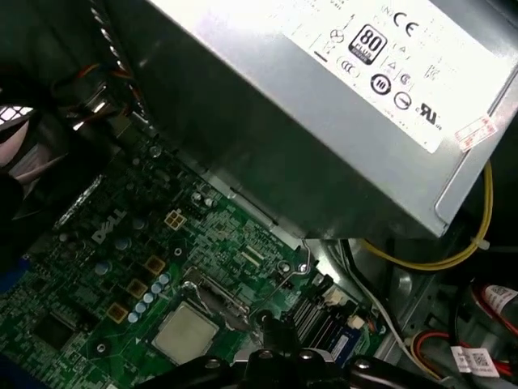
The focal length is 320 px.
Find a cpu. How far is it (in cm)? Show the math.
Pixel: (186, 332)
Opposite edges: (168, 356), (202, 314)
Size in the image = sqrt((202 - 168)^2 + (356 - 314)^2) = 54 px
True size: about 3.4 cm
Depth = focal length * true size / size in the image = 320 * 3.4 / 54 = 20.1 cm
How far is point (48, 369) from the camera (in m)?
0.19
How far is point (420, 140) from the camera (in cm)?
9.6
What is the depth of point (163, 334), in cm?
20.4
